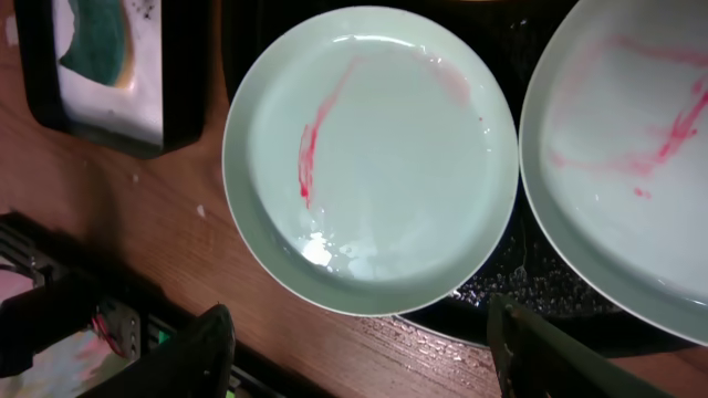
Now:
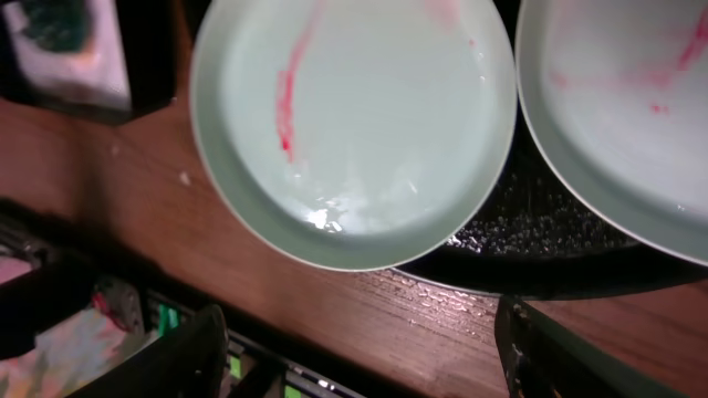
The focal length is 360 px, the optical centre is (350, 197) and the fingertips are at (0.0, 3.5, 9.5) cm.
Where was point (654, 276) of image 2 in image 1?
[638, 343]
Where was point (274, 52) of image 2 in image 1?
[302, 109]
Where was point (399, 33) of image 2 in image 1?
[417, 105]
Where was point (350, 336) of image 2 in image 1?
[347, 377]
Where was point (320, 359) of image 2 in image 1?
out of view
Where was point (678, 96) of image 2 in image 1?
[657, 183]
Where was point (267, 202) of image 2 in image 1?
[281, 242]
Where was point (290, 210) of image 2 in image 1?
[302, 252]
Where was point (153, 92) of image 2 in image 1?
[183, 129]
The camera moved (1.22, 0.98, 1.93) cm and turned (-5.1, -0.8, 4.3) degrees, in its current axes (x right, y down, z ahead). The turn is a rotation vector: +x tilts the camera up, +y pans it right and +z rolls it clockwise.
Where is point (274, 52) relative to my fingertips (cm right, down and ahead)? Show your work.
In image 1: (302, 109)
Lens distortion: small
With the camera's turn undone = (302, 109) rotated by (5.1, 0.8, -4.3) degrees = (298, 78)
Shift in y = 78 − 52 = 26 px
Pixels from centre = 78 − 197 = -119 px
Depth = (focal length × move down − pixels from centre × move ahead) ÷ shift = (360 × 0.98 − (-119) × 1.93) ÷ 26 = (352.8 − (-229.67)) ÷ 26 = 582.47 ÷ 26 = 22.4 cm
Right of the camera = (x − centre x) × depth ÷ focal length = (274 − 350) × 22.4 ÷ 360 = -4.7 cm
Down from the camera = (y − centre y) × depth ÷ focal length = (52 − 197) × 22.4 ÷ 360 = -9.0 cm
From the fingertips = (right, down, depth) − fingertips = (-4.7, -9.0, 22.4) − (0.0, 3.5, 9.5) = (-4.7, -12.5, 12.9) cm
Would closing now pinch that exact spot? no
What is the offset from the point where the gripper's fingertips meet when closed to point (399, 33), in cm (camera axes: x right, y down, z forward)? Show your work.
In image 1: (417, 105)
Lens distortion: small
With the camera's turn undone = (417, 105) rotated by (5.1, 0.8, -4.3) degrees = (416, 65)
Shift in y = 65 − 33 = 32 px
Pixels from centre = 65 − 197 = -132 px
Depth = (focal length × move down − pixels from centre × move ahead) ÷ shift = (360 × 0.98 − (-132) × 1.93) ÷ 32 = (352.8 − (-254.76)) ÷ 32 = 607.56 ÷ 32 = 19.0 cm
Right of the camera = (x − centre x) × depth ÷ focal length = (399 − 350) × 19.0 ÷ 360 = 2.6 cm
Down from the camera = (y − centre y) × depth ÷ focal length = (33 − 197) × 19.0 ÷ 360 = -8.7 cm
From the fingertips = (right, down, depth) − fingertips = (2.6, -8.7, 19.0) − (0.0, 3.5, 9.5) = (2.6, -12.2, 9.5) cm
Would closing now pinch that exact spot? no
